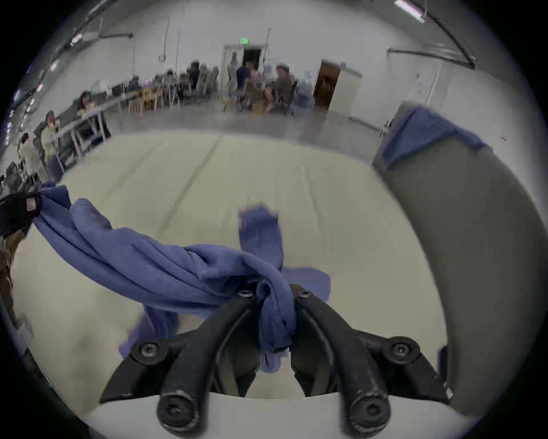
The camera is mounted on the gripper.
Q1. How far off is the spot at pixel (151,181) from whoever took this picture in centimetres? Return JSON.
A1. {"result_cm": 47}

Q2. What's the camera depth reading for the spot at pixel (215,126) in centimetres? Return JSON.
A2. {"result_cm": 230}

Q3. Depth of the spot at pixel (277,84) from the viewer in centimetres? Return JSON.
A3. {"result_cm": 276}

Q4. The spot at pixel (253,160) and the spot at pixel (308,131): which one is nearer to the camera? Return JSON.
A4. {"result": "spot at pixel (253,160)"}

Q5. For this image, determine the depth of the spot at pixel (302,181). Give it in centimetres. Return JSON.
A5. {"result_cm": 60}

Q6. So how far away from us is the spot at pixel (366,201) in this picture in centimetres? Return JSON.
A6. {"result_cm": 60}

